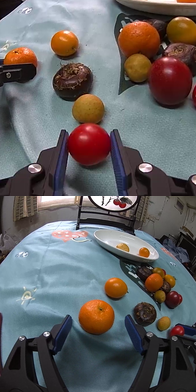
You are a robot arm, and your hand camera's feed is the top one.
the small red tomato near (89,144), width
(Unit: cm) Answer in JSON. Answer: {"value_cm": 2.8}
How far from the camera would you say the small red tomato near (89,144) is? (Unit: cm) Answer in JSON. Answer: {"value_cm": 10.7}
